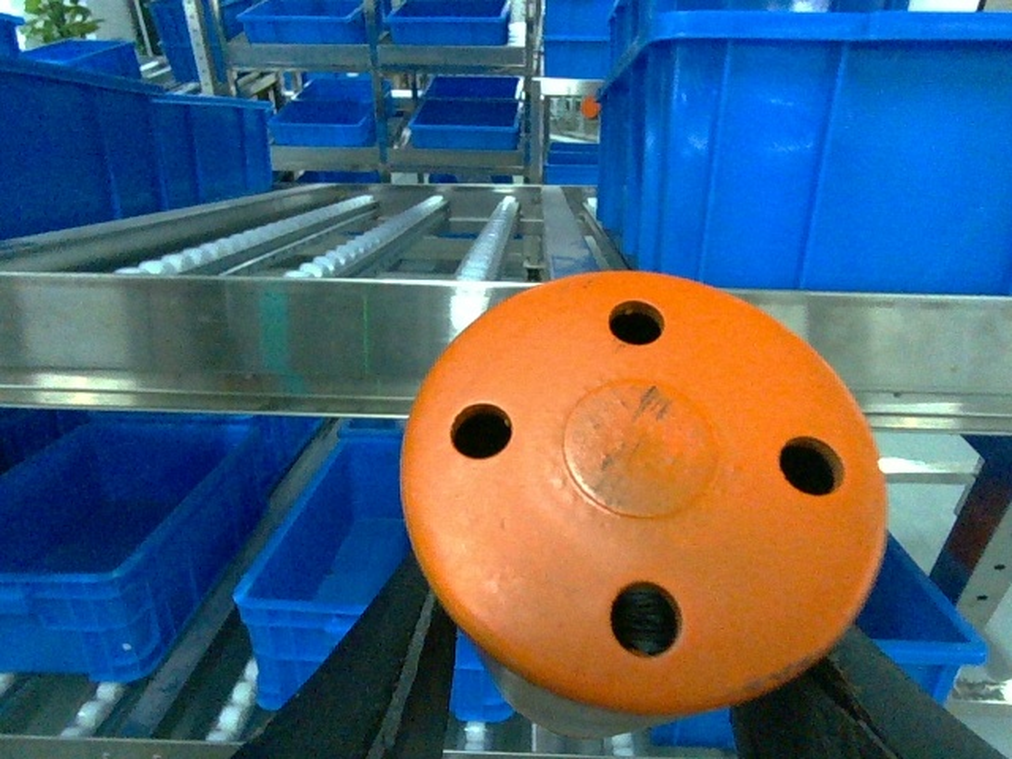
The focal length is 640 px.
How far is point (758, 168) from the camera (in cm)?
38.4
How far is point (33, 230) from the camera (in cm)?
63.8
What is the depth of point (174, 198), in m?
0.89
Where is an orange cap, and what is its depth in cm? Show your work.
Location: (641, 484)
Edge pixels: (643, 274), (643, 713)
Span in the image = 713 - 274 = 439 px
Actual span ≈ 4.6 cm
Distance from the camera = focal length × actual span / span in the image = 640 × 4.6 / 439 = 6.7 cm
